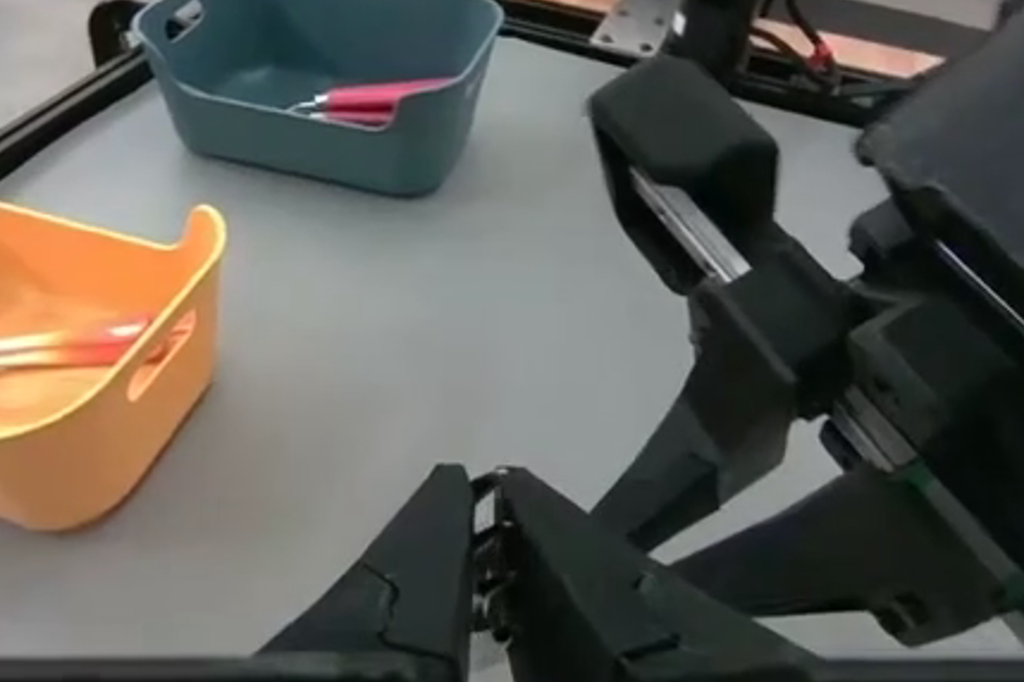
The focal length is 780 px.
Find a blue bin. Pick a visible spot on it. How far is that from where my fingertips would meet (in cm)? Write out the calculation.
Where the fingertips would meet: at (484, 497), depth ≈ 11.0 cm
Blue bin: at (270, 32), depth ≈ 54.9 cm
Forward = object depth − fingertip depth = 54.9 − 11.0 = 43.9 cm
Right of the fingertips ≈ -11.1 cm
Down from the fingertips ≈ -25.4 cm
Straight-line distance = √(forward² + right² + down²) = √(43.9² + (-11.1)² + (-25.4)²) = 51.9 cm
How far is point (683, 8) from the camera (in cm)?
57.2
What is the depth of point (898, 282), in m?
0.138
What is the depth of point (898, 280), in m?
0.138
